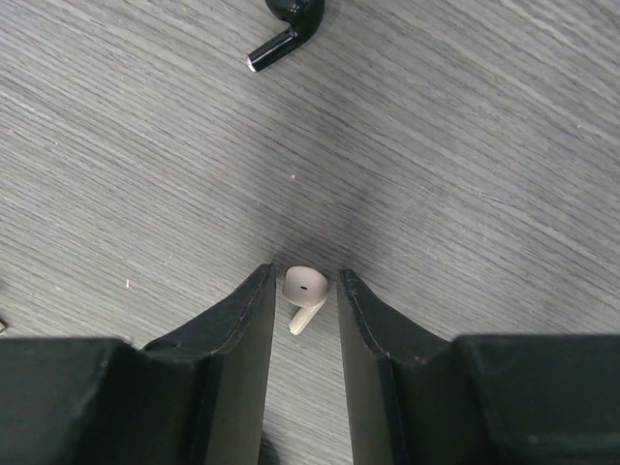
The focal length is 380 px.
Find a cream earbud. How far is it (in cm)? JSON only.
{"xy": [306, 286], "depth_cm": 14.8}
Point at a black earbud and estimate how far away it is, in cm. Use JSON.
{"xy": [302, 28], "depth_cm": 11.5}
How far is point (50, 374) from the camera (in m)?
0.03
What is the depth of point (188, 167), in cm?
13.9
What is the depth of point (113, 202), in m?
0.15
